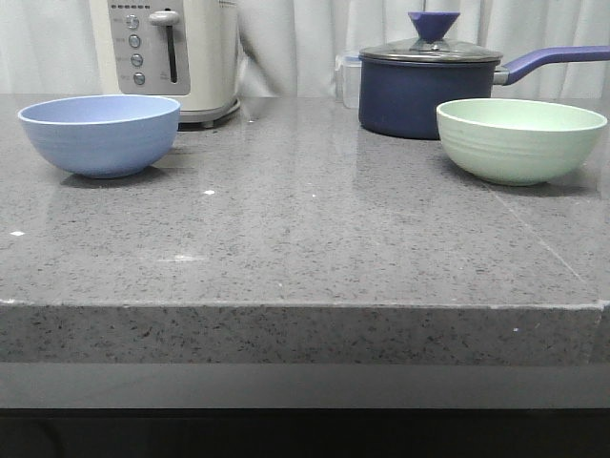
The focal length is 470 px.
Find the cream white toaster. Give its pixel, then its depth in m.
(182, 52), 0.542 m
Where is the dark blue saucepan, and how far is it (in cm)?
(403, 85), 52.8 cm
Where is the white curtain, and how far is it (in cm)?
(289, 48), 83.6 cm
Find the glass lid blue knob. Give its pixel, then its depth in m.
(434, 28), 0.554 m
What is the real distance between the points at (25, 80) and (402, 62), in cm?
67.9
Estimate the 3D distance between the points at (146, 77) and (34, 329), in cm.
38.4
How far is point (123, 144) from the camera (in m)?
0.382
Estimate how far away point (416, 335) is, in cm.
25.0
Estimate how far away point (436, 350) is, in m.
0.255
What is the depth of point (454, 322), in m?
0.247
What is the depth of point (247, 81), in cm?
88.1
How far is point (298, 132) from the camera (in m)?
0.853
